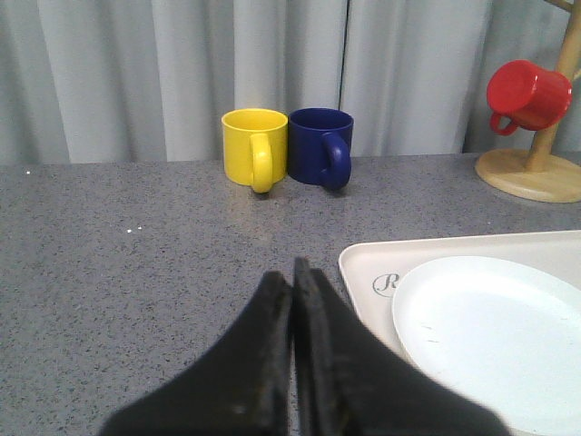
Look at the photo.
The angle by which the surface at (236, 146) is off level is 89 degrees.
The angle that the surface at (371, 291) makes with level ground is 0 degrees.
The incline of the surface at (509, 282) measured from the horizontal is 36 degrees.
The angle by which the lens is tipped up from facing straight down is 58 degrees.
